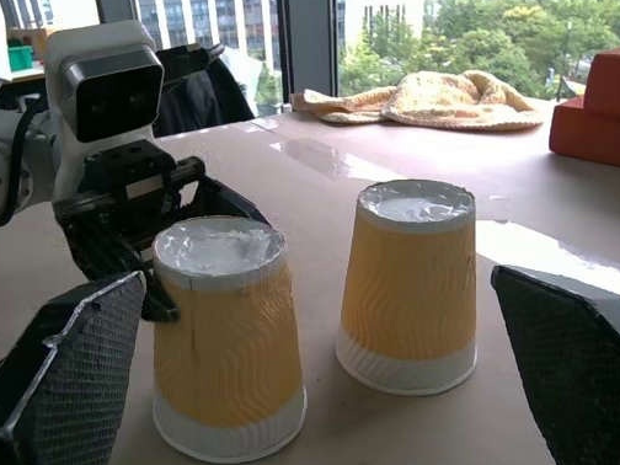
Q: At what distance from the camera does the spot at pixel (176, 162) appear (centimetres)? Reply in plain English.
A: Maybe 25.4cm.
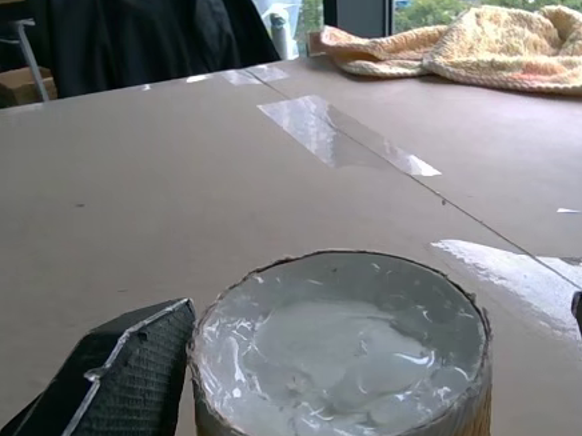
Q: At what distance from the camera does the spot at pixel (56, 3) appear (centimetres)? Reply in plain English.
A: Maybe 96.3cm.
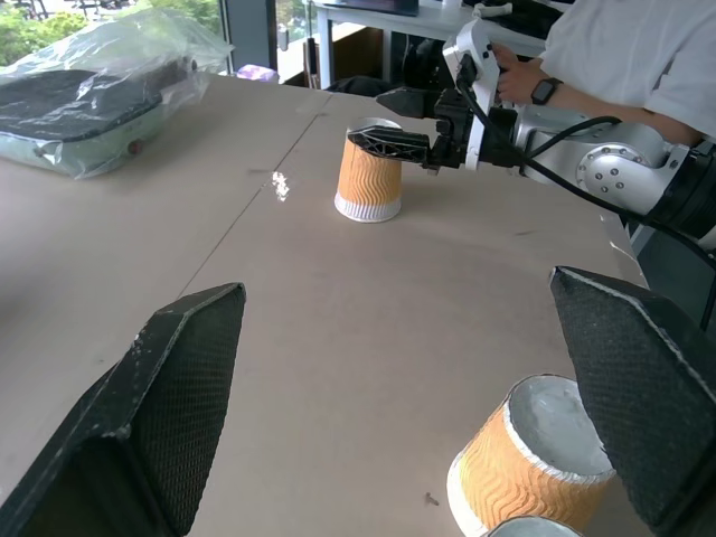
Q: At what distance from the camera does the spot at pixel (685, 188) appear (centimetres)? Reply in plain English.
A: Maybe 30.4cm.
